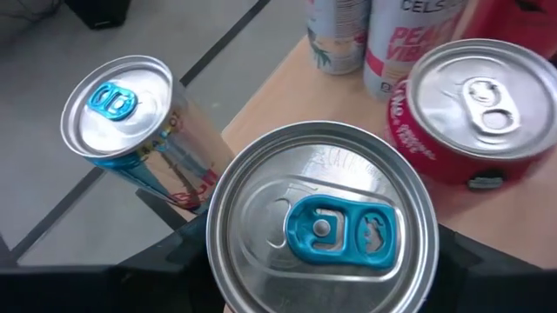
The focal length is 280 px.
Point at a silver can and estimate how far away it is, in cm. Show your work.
Location: (324, 240)
Endpoints: (208, 217), (434, 217)
Size in pixels = 434 - 208 = 226 px
Physical size ≈ 5.6 cm
Depth = focal length × physical size / size in pixels = 280 × 5.6 / 226 = 6.9 cm
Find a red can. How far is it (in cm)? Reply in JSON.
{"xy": [473, 126], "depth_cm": 10.3}
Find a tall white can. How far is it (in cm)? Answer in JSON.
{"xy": [412, 24], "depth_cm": 17.1}
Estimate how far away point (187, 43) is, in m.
1.778
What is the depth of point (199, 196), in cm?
16.1
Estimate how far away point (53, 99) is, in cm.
178.7
